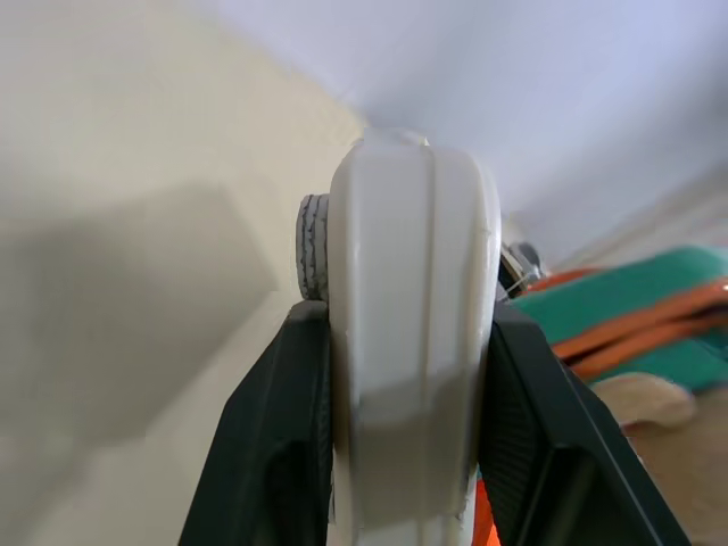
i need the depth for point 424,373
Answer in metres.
Roughly 0.07m
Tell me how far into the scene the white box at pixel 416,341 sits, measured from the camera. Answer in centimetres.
Roughly 7cm
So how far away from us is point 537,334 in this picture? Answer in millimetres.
Roughly 74mm
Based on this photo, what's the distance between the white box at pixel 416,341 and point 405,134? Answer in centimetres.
Roughly 4cm
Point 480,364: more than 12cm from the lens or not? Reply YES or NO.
NO
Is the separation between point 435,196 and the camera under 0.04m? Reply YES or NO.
NO
